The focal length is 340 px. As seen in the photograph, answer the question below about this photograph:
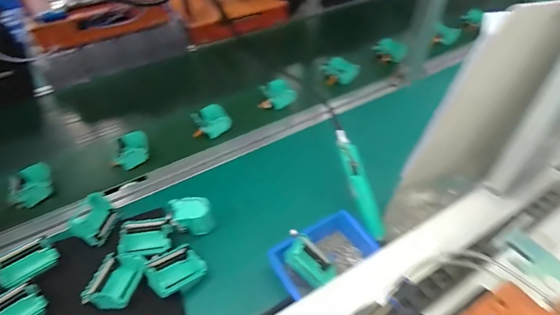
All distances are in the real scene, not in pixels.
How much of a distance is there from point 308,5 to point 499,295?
3.555 ft

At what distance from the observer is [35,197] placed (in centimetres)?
61.8

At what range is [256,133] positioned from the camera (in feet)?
2.482

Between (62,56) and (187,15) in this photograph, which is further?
(187,15)

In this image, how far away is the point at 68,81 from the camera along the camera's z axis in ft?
3.155

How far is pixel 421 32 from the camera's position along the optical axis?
0.828 m

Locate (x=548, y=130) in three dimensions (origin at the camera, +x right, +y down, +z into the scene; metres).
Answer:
(0.308, -0.031, 0.387)

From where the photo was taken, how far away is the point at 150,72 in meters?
0.943

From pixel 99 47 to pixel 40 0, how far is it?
0.742 feet

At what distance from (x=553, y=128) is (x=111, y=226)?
0.639 metres

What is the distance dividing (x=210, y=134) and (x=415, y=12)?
0.545m

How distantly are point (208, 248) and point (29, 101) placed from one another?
0.588m

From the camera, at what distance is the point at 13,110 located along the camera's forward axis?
2.598ft

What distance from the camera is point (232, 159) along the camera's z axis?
2.312ft

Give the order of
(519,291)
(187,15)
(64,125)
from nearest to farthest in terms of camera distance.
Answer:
(519,291) → (64,125) → (187,15)

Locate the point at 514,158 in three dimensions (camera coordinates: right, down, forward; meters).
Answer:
(0.299, 0.002, 0.430)

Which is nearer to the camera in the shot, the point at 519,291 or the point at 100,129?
the point at 519,291

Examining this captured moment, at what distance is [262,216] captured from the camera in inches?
24.67

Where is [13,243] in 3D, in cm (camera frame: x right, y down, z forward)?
(-44.3, 14.3, 57.1)

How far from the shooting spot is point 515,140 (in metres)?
0.425

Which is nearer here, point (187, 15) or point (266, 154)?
point (266, 154)

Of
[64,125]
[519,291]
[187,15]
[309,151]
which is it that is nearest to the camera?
[519,291]

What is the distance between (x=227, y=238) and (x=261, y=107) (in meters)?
0.350
